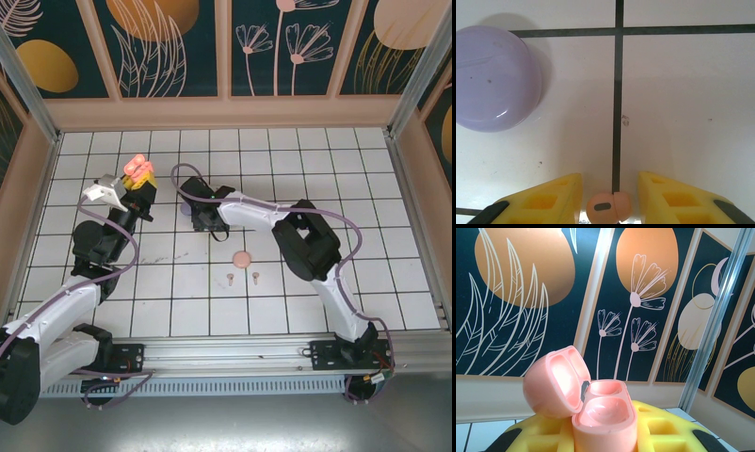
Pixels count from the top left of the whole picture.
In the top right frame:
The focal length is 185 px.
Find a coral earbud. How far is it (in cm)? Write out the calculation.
Position in the image: (607, 208)
Endpoints: (586, 209), (630, 207)
Apparent size = sqrt((630 - 586)^2 + (209 - 207)^2) = 44 px
Real size ≈ 2.1 cm
Distance from the camera = focal length * real size / apparent size = 185 * 2.1 / 44 = 8.8 cm
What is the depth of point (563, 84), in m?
0.095
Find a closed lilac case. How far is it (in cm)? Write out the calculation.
Position in the image: (495, 79)
Endpoints: (499, 28), (499, 131)
Apparent size = 131 - 28 = 103 px
Real size ≈ 4.7 cm
Distance from the camera = focal length * real size / apparent size = 185 * 4.7 / 103 = 8.4 cm
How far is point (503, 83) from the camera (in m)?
0.081
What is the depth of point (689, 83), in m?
0.088
